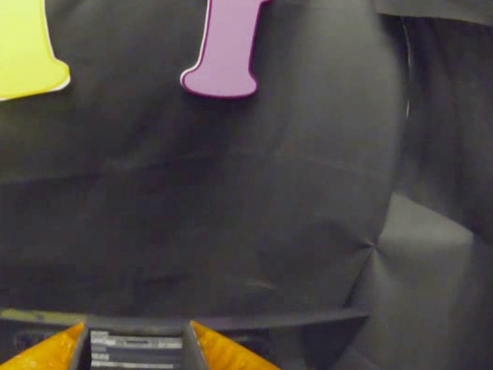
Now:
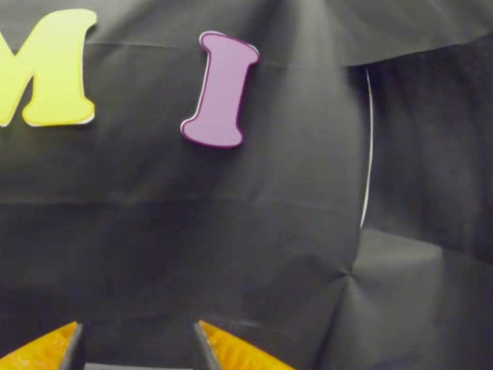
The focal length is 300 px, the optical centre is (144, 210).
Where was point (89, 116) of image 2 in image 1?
[65, 80]
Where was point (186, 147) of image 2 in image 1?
[188, 101]
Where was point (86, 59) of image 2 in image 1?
[51, 14]
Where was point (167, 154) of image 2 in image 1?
[166, 111]
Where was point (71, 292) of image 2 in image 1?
[77, 262]
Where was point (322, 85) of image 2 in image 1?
[351, 29]
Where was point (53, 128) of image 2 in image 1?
[25, 99]
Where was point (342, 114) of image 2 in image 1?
[373, 63]
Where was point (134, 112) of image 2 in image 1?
[120, 66]
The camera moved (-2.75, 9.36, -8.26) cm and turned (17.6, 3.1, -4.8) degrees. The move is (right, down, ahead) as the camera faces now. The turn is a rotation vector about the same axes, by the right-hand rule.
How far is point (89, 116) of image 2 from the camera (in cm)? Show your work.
In image 1: (65, 80)
Lens distortion: too large to triangulate
Estimated depth ≈ 54.8 cm
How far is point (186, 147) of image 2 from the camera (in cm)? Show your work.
In image 1: (188, 101)
Lens distortion: too large to triangulate
Estimated depth ≈ 57.2 cm
